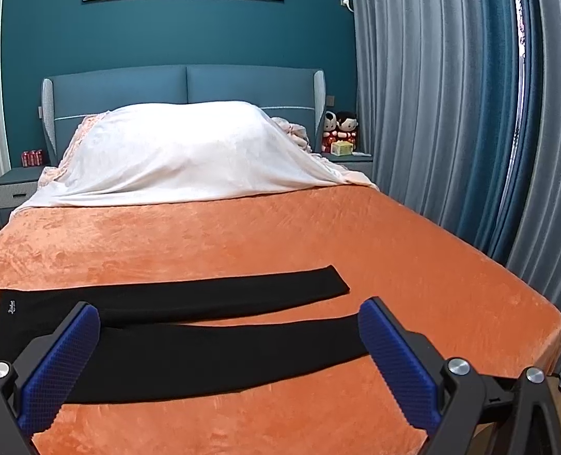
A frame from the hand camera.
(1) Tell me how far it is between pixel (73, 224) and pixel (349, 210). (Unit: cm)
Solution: About 109.7 cm.
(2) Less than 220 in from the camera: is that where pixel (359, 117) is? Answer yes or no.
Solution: Yes
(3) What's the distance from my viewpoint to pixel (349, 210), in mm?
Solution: Around 1297 mm.
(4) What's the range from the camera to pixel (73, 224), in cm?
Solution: Approximately 101.1 cm.
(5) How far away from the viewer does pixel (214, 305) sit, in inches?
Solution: About 27.4 in from the camera.
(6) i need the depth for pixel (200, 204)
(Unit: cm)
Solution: It's 127.2 cm away.
